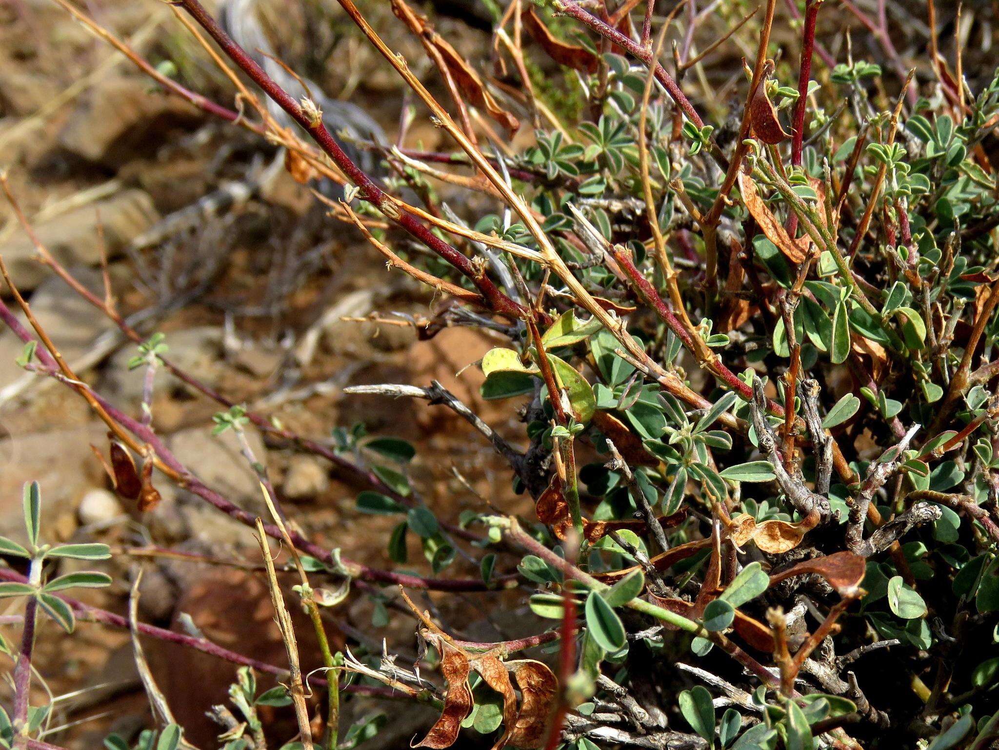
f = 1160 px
- i need the depth for the green leaf seen at column 574, row 389
No need to be exact.
- 24cm.
